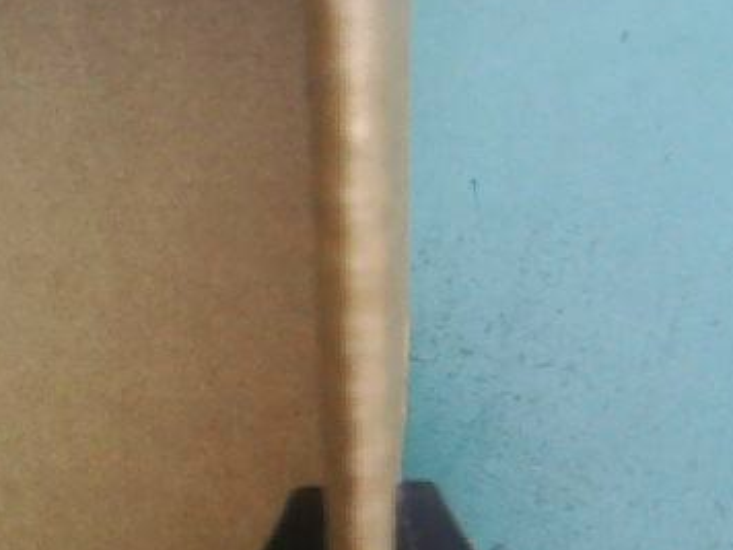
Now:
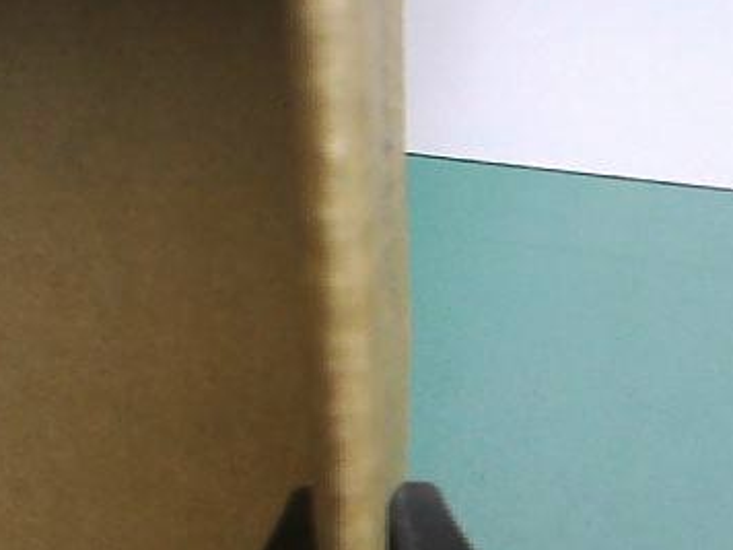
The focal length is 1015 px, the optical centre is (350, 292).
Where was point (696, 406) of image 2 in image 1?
[529, 11]
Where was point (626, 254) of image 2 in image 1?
out of view
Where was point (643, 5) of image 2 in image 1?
out of view
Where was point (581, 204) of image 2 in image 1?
out of view
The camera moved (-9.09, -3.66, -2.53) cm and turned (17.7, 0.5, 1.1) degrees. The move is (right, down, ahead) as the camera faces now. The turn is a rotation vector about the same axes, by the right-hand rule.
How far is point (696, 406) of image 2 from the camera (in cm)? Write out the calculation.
In image 1: (529, 11)
Lens distortion: small
Without the rotation = (529, 11) rotated by (-17.7, -0.5, -1.1) degrees = (511, 328)
Shift in x = 511 - 696 = -185 px
Pixels from centre = 511 - 350 = 161 px
Depth = (focal length · move right - pixels from centre · move ahead) / shift = (1015 · (-9.09) - 161 · (-2.53)) / (-185) = (-9226.35 - (-407.33)) / (-185) = -8819.02 / (-185) = 47.7 cm
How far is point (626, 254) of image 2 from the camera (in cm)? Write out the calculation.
In image 1: out of view, so can't triangulate
Depth ≈ 53.3 cm
